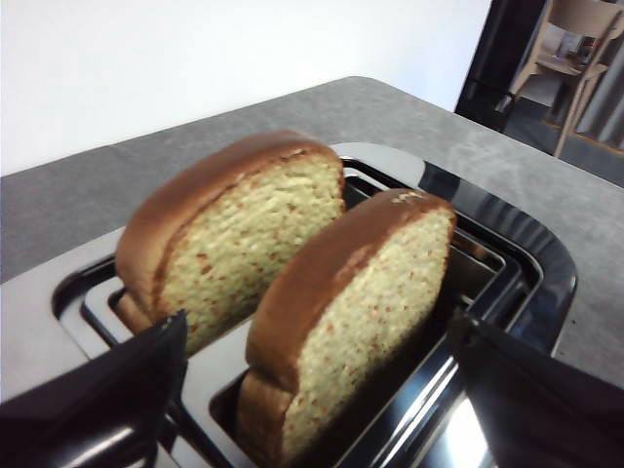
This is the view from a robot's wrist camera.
Question: Locate any bread and estimate the distance from the camera (m).
Answer: (346, 312), 0.127 m

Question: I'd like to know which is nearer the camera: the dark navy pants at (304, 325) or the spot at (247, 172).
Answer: No dark navy pants in view

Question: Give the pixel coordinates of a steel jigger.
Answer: Not in view

